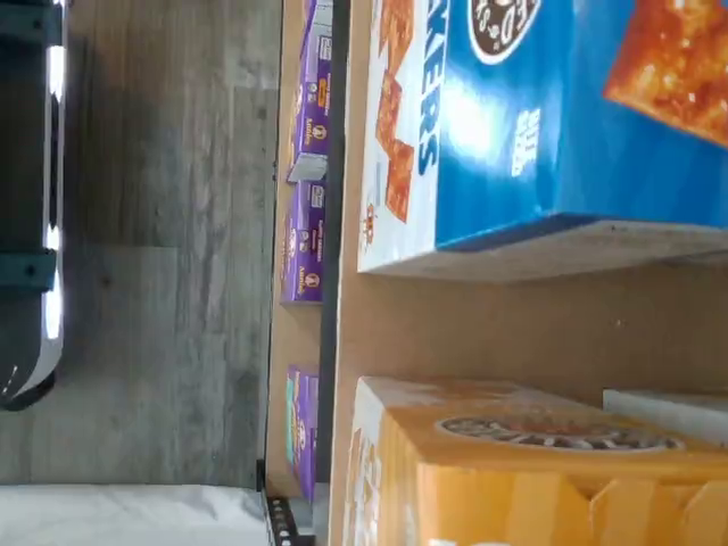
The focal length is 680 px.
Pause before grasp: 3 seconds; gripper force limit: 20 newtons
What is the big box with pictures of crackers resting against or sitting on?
A brown shelf board
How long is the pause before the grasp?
The pause before the grasp is 3 seconds.
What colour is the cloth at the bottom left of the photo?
The cloth is white.
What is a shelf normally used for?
A shelf is normally used for storing or displaying things.
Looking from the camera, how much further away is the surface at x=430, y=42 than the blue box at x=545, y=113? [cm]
~8.9 cm
